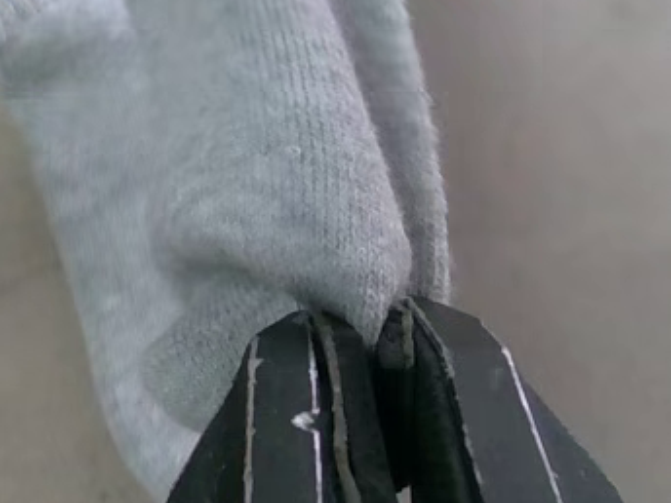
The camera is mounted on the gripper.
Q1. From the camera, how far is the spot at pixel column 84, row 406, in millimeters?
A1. Around 169 mm

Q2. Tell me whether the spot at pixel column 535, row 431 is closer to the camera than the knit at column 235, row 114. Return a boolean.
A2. True

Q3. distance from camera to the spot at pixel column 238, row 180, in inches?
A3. Around 3.9 in

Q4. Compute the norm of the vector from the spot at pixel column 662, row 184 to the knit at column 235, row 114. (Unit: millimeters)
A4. Around 127 mm

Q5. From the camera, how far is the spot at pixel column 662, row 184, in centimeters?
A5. Around 18.9 cm

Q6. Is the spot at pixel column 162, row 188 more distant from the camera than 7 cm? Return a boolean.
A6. True

